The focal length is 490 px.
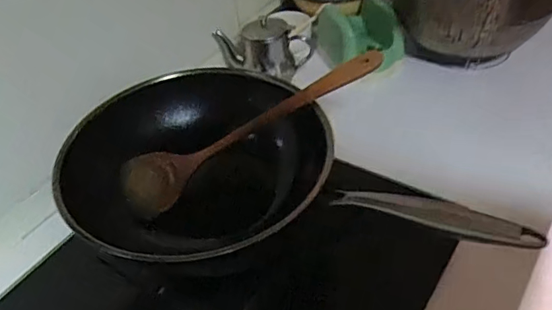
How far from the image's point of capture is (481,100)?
1108mm

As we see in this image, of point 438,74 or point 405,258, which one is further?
point 438,74

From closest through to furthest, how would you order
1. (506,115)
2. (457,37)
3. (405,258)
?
(405,258) → (457,37) → (506,115)

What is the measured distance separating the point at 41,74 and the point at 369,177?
2.430 ft

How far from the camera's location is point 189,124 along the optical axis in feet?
2.285

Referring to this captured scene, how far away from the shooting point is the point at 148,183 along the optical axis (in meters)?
0.627

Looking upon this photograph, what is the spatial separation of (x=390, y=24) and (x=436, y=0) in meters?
0.256

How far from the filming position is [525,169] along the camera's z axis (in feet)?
4.389

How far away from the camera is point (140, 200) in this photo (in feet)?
2.014

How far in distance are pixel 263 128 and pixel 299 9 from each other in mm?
502

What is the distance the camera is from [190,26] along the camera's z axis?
0.939m

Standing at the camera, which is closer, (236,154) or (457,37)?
(236,154)

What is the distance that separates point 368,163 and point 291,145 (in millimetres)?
604

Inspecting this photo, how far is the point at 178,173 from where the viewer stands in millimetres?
626

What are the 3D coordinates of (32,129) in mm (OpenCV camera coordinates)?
(-533, -56, 1075)

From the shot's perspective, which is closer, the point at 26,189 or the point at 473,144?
the point at 26,189

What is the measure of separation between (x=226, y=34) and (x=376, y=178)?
0.423 metres

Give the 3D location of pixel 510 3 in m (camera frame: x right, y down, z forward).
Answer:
(0.340, -0.220, 0.715)

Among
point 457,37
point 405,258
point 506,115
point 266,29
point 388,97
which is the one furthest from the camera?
point 506,115

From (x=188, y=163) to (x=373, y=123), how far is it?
0.524 meters

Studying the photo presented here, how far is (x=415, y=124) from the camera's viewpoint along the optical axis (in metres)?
1.078

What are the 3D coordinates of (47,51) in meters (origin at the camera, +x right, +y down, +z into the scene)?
(-0.474, -0.215, 1.024)

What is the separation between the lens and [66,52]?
1.026m
